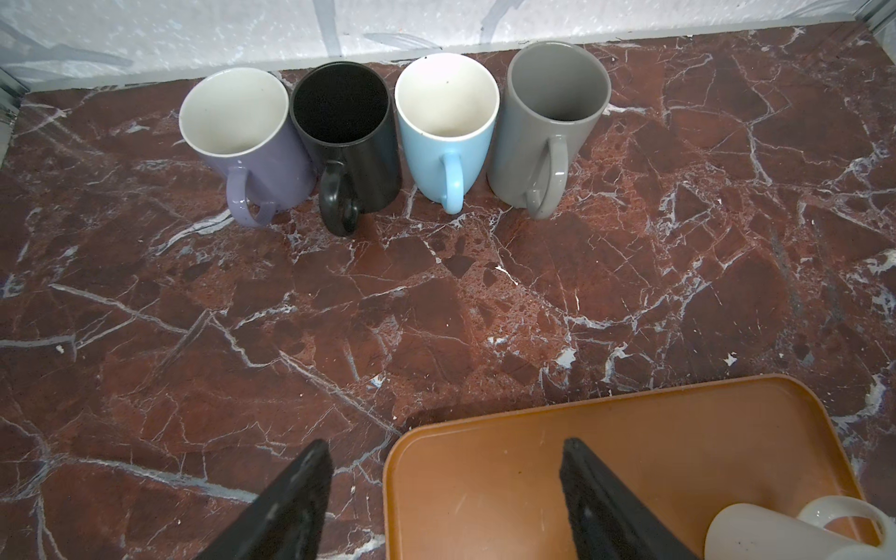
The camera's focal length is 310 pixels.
Prompt: If this photo were mirrored horizontally, would the purple mug located at <238, 129> appear to the left or right of the round white mug located at <751, 533>?
Response: Right

Prompt: If a strip of tape covers one side edge of the picture far enough to hide the pale blue mug located at <446, 88> but not the purple mug located at <238, 129>, which edge is it on: right or left?
Response: Right

Prompt: If a line-scan sensor read this frame column by column starting from the left edge, which would it capture first, the round white mug located at <751, 533> or the pale blue mug located at <446, 88>?
Response: The pale blue mug

Prompt: Camera's-eye view: which sideways move, left or right, would risk hitting the grey ceramic mug located at <555, 100>?
Response: Right

